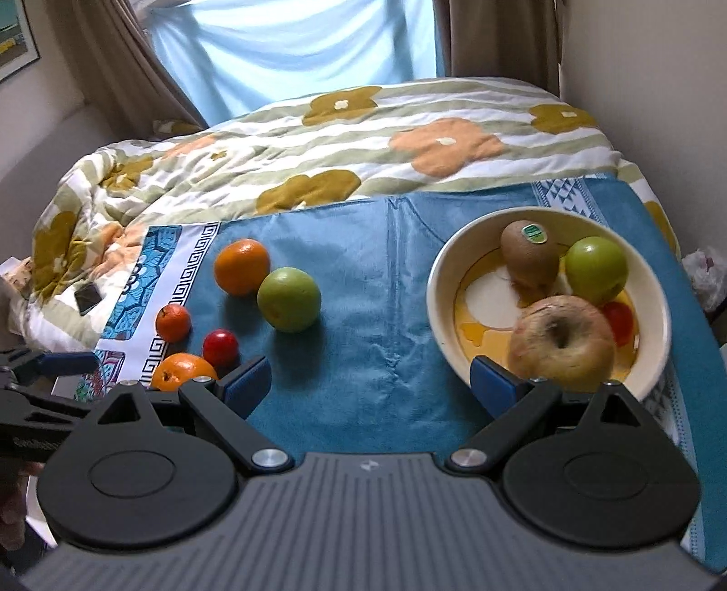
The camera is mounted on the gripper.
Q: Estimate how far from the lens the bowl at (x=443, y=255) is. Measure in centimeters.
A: 26.5 cm.
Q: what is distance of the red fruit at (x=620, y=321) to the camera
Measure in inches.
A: 7.9 in.
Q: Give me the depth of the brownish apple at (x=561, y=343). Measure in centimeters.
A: 17.1 cm.
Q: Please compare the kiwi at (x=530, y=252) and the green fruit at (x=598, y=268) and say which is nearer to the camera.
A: The green fruit.
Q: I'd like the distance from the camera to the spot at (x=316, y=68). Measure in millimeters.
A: 1321 mm.
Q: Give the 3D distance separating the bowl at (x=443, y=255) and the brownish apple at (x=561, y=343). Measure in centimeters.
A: 12.1 cm.
